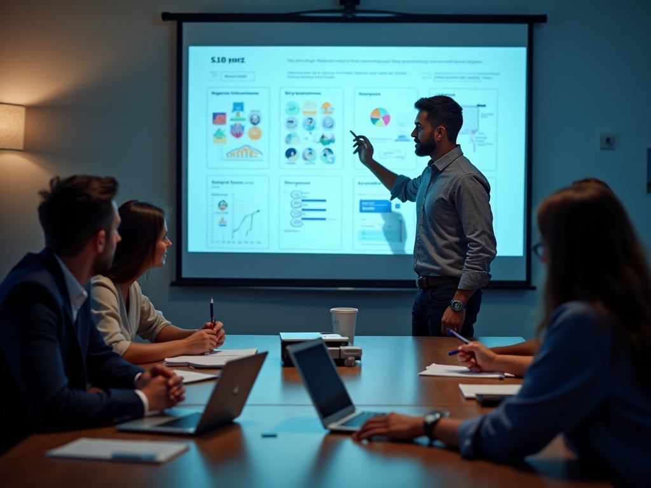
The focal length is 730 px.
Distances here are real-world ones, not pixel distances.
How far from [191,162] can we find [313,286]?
105 cm

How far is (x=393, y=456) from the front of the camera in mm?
1412

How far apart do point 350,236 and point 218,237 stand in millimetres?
801

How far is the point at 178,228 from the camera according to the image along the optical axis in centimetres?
439

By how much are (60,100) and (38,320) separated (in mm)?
3192

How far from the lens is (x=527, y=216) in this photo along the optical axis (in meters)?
4.32

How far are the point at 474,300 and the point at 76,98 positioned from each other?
2.72 metres

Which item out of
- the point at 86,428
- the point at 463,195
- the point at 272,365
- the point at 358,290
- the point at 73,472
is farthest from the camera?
the point at 358,290

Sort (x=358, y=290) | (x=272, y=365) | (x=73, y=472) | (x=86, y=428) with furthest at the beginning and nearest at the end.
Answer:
1. (x=358, y=290)
2. (x=272, y=365)
3. (x=86, y=428)
4. (x=73, y=472)

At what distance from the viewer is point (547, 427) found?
4.27 ft

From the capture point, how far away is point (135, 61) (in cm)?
442

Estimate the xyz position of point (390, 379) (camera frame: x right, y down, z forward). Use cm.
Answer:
(19, 40, 212)

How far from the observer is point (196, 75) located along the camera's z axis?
172 inches

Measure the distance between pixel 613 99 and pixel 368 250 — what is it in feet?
5.65

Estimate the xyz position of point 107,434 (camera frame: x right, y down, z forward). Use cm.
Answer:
(-46, 40, 154)

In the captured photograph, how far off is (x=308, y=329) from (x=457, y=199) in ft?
4.95

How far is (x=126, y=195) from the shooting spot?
4441mm

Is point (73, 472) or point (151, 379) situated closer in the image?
point (73, 472)

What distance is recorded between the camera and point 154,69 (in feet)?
14.5

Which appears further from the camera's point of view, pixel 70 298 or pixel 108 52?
pixel 108 52

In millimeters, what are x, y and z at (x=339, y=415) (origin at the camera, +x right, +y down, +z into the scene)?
(31, 389, 1651)

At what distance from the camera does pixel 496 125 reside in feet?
14.2
